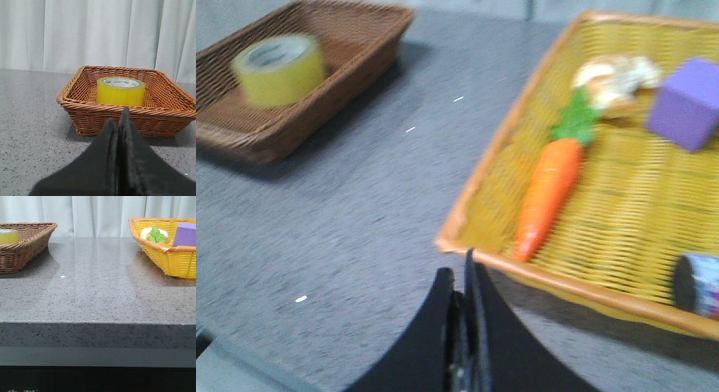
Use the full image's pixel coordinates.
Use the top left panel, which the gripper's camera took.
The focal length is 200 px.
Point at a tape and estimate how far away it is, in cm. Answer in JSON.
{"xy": [120, 90], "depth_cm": 40.7}
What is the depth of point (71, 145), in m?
0.311
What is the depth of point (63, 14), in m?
0.718
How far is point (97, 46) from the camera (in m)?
0.761
